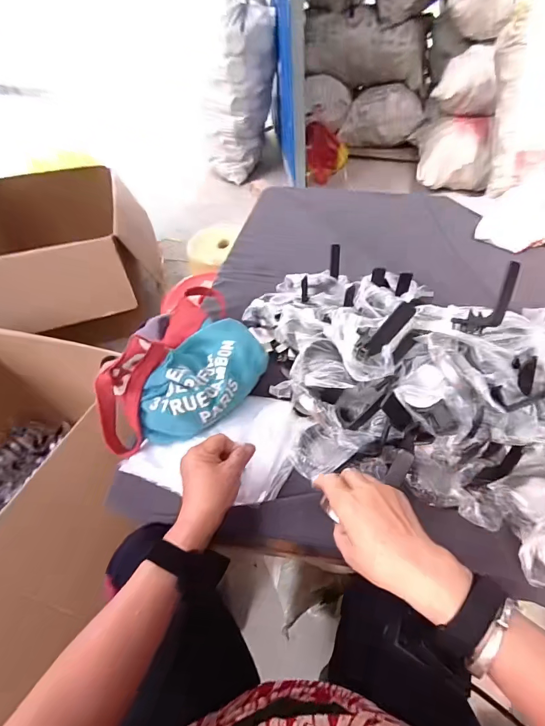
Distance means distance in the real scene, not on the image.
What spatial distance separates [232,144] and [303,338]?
2.174 meters

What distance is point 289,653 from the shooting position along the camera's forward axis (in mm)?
732

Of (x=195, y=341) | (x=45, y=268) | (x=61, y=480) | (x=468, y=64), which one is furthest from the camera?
(x=468, y=64)

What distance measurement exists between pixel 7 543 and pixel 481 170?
2503mm

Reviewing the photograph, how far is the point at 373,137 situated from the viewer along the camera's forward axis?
2.525 meters

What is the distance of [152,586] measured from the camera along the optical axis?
1.124 ft

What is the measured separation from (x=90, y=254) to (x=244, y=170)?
1.361 metres

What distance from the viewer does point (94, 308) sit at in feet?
5.364

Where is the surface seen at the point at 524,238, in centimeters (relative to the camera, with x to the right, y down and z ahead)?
(57.6, -28.1, 82.7)

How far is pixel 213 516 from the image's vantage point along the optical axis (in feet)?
1.249

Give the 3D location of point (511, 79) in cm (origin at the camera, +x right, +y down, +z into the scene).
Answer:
(104.5, -122.5, 163.5)

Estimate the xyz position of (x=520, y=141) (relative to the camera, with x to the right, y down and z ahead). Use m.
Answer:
(1.152, -1.015, 1.710)

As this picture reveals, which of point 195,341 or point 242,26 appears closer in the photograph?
point 195,341

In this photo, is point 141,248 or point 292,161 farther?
point 292,161

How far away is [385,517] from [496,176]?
6.905ft

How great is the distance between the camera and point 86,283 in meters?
1.559

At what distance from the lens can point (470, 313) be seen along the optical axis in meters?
0.423

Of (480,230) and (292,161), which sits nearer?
(480,230)

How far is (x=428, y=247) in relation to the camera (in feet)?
2.726

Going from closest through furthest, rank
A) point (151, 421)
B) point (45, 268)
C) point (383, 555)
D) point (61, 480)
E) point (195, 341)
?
point (383, 555), point (151, 421), point (195, 341), point (61, 480), point (45, 268)

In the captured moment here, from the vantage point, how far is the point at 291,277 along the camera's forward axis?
70.2 cm

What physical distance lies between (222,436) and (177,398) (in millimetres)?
82

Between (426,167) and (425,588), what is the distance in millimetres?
2371
